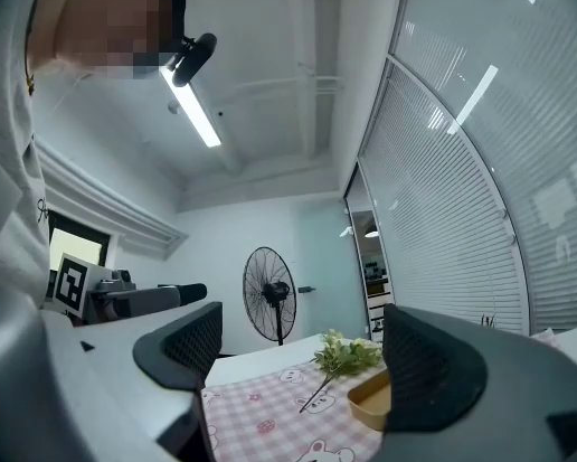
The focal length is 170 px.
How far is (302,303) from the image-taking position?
223.6 cm

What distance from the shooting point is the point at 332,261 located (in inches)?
93.24

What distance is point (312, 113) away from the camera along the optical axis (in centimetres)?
216.4

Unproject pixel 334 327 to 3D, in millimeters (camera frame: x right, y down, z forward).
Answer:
(621, 1326, 2106)

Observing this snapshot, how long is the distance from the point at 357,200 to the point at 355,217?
0.907 ft

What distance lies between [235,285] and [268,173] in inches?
79.07

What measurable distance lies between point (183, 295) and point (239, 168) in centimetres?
321.6

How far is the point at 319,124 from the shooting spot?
2532mm

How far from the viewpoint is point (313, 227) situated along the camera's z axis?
2.554 meters

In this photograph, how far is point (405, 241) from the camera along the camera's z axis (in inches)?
42.97

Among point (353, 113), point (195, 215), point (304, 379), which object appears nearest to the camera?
point (304, 379)

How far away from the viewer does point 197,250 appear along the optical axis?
104.96 inches

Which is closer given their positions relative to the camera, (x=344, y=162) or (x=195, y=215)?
(x=344, y=162)

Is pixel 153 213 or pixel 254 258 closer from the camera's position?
pixel 254 258

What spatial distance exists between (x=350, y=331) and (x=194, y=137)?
377.1 centimetres

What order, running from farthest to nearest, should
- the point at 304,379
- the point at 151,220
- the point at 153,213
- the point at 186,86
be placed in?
the point at 153,213, the point at 151,220, the point at 186,86, the point at 304,379

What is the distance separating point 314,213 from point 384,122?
1.688 meters

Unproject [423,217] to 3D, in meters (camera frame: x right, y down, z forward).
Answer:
(0.824, -0.075, 0.860)

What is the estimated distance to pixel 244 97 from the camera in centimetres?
194.6

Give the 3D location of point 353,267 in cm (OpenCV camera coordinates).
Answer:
(93.7, 54.0, 231.2)

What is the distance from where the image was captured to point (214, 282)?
2.453 m

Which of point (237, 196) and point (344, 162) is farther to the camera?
point (237, 196)

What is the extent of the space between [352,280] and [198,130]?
279.2 centimetres
